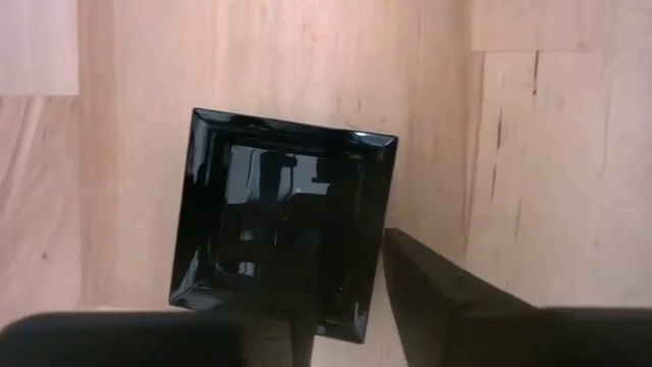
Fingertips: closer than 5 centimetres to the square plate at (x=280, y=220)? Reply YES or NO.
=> YES
